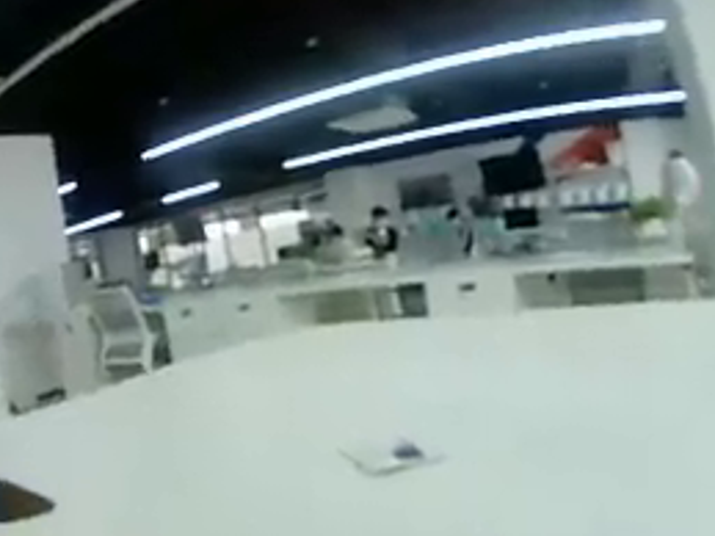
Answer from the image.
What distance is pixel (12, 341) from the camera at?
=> It's 13.2 ft away.
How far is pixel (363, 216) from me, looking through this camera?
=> I'd say 18.2 ft.
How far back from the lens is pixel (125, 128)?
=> Looks like 16.3 ft.
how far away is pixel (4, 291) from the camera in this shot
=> 13.3 ft, roughly.
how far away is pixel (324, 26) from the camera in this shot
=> Estimated at 13.1 ft.
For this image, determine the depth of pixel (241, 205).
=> It's 17.0 ft away.
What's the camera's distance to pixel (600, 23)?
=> It's 13.4 ft away.
